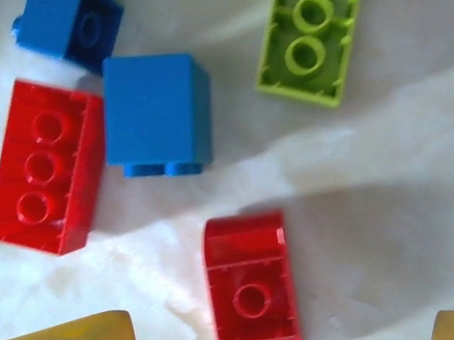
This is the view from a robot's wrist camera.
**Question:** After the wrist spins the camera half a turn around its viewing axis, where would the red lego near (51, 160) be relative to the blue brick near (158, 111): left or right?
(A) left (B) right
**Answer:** B

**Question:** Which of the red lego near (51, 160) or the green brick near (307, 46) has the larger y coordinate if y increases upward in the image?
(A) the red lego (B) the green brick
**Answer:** B

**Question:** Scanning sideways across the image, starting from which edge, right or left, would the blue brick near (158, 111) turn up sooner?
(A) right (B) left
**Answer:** B

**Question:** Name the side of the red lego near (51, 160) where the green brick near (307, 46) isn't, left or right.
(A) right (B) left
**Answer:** B

